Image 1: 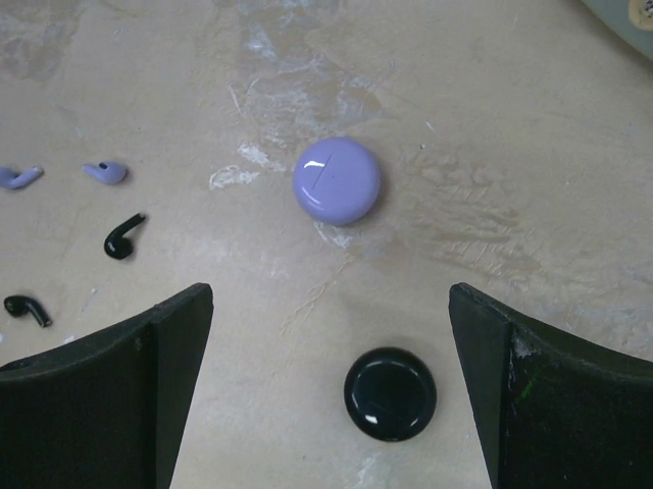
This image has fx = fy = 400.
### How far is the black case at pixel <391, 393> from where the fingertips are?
Roughly 8.8 centimeters.

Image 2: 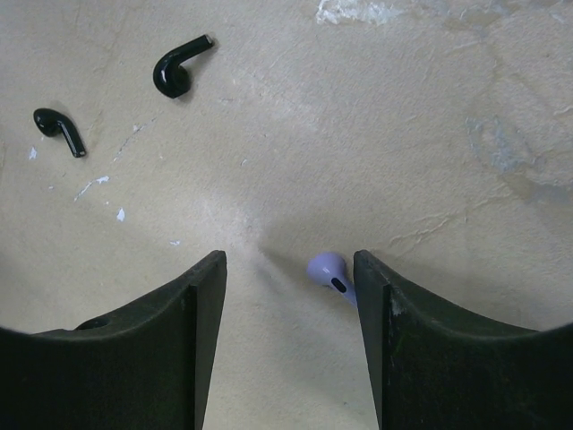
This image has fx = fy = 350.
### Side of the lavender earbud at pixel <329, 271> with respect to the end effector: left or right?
Right, no doubt.

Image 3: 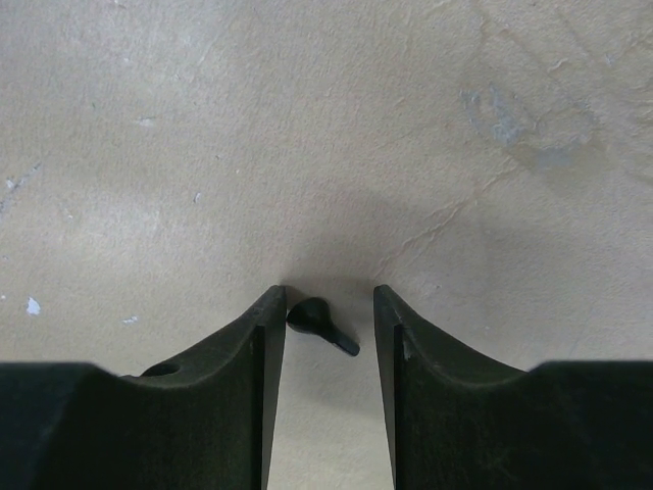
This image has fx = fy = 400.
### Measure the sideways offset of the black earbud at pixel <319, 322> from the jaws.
0.4 centimeters to the left, approximately.

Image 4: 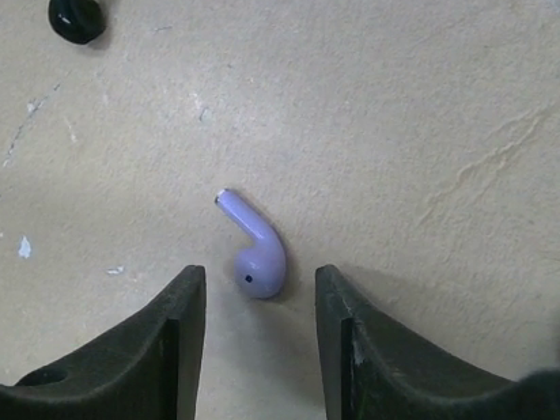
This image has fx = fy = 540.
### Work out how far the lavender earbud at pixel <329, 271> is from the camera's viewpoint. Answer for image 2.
Approximately 15.6 centimeters.

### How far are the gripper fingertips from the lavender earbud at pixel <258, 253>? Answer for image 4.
Estimated at 0.8 centimeters.

